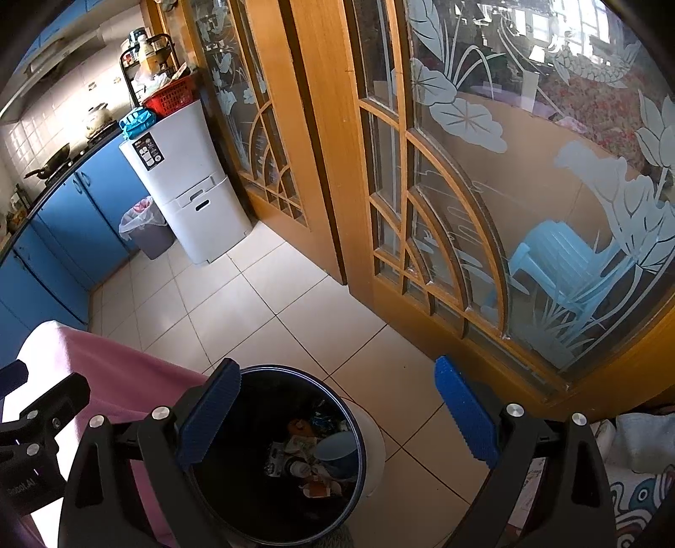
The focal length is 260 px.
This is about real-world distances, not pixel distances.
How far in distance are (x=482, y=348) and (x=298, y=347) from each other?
0.541 meters

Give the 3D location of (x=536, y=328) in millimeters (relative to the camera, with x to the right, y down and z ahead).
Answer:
(333, 73, 337)

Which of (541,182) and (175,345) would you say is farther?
(175,345)

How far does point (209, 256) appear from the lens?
1.101m

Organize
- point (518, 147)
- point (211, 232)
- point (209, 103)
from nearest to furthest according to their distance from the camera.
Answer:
1. point (518, 147)
2. point (209, 103)
3. point (211, 232)

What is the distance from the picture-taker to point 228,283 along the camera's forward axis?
1015mm

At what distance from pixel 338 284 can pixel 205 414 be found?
84.9cm

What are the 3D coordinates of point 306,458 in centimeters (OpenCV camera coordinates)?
(-5.6, 30.8, 38.5)

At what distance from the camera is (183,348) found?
2.787 feet

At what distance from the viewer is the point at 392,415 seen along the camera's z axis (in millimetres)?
627

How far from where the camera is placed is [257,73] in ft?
1.514

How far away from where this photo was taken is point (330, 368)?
0.738 meters

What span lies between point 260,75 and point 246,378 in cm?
66.7

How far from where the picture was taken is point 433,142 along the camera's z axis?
0.304m

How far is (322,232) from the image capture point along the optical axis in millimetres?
755

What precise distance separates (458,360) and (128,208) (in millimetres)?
1783

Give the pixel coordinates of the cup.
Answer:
(335, 449)

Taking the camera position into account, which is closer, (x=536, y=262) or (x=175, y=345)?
(x=536, y=262)
